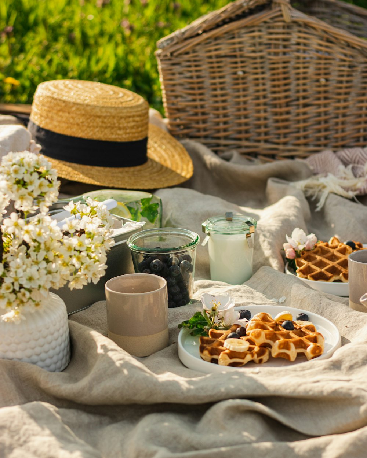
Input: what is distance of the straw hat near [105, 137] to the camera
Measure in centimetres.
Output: roughly 157.5 cm
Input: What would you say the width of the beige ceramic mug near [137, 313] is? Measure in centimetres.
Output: roughly 7.4 cm
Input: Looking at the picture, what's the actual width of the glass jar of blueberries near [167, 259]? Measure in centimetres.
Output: roughly 9.8 cm
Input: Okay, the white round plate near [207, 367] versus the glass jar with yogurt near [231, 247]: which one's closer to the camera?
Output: the white round plate
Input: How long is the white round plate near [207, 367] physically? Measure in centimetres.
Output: roughly 19.7 cm
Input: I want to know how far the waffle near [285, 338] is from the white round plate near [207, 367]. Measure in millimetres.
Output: roughly 104 mm
